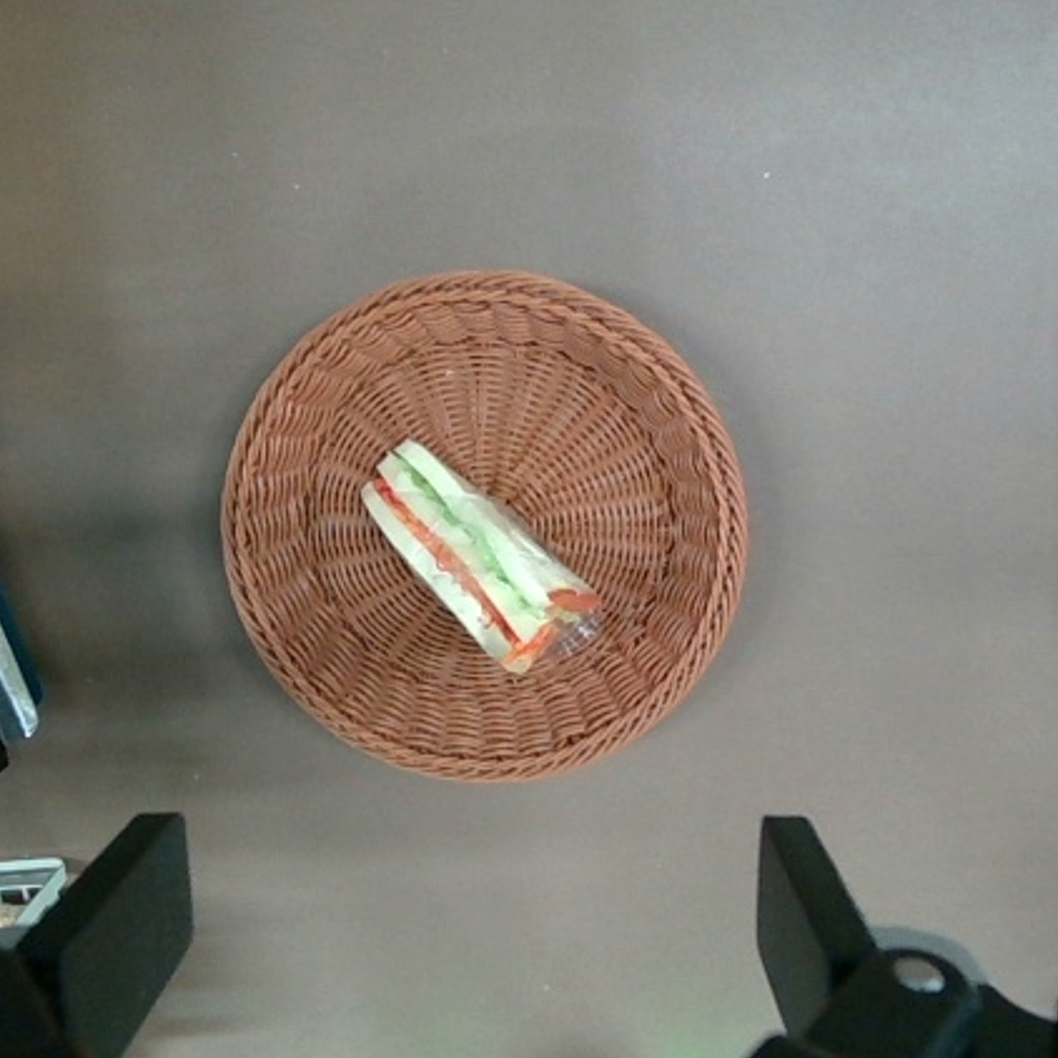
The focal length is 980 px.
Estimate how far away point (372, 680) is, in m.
0.595
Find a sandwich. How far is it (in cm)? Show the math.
Pixel: (477, 557)
Opposite edges: (436, 598), (514, 520)
Size in the image = √((514 - 436)² + (598 - 520)²) = 110 px
Physical size ≈ 5.9 cm
Depth = focal length · physical size / size in the image = 980 · 5.9 / 110 = 52.6 cm
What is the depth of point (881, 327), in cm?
56.8
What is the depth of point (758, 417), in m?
0.581
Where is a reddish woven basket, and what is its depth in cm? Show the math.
Pixel: (324, 432)
Opposite edges: (221, 527), (745, 527)
Size in the image = 745 - 221 = 524 px
Physical size ≈ 29.2 cm
Depth = focal length · physical size / size in the image = 980 · 29.2 / 524 = 54.6 cm
